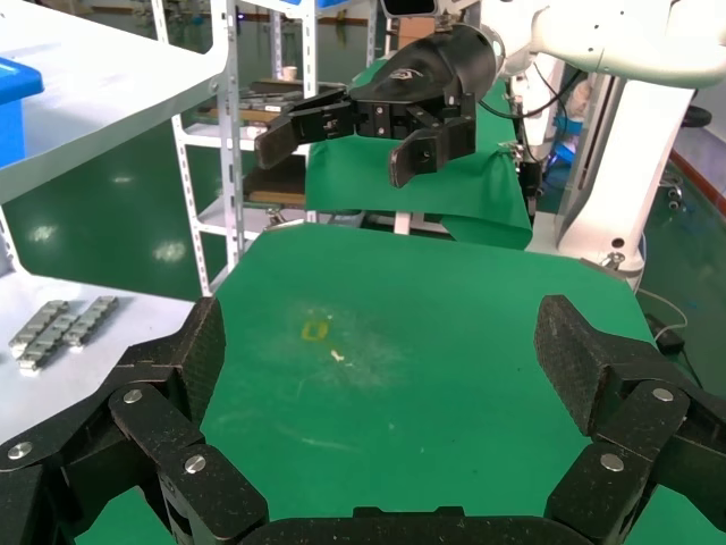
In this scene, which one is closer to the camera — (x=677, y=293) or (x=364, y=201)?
(x=364, y=201)

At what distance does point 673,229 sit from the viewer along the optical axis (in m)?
3.177

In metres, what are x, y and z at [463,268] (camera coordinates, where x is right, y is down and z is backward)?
(0.161, -0.006, -0.804)

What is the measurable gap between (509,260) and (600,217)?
4.584 feet

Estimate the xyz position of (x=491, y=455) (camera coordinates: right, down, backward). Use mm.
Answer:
(136, 195, -527)

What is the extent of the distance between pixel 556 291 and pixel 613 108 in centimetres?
138.5

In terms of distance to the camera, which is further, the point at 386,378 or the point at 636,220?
the point at 636,220

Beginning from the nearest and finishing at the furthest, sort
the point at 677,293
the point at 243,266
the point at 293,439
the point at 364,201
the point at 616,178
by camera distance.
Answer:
the point at 293,439 < the point at 243,266 < the point at 364,201 < the point at 616,178 < the point at 677,293

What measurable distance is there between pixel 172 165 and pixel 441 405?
3161 mm

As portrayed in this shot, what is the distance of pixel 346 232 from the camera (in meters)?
0.865

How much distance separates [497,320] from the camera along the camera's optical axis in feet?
2.315

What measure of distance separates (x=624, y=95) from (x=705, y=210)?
2.203m

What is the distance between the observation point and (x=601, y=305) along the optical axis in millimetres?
752

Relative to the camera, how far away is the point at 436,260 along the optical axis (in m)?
0.818

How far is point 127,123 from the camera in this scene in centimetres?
45.9

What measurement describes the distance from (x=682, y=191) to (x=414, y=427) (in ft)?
12.948

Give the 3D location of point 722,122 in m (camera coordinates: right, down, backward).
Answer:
(2.516, -1.055, -3.550)

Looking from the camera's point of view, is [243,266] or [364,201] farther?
[364,201]

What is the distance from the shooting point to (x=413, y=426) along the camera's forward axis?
0.550 metres

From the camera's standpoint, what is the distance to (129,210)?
2734mm

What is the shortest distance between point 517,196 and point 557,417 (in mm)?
996

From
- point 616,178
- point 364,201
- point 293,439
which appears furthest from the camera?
point 616,178

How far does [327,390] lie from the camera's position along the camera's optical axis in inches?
22.88
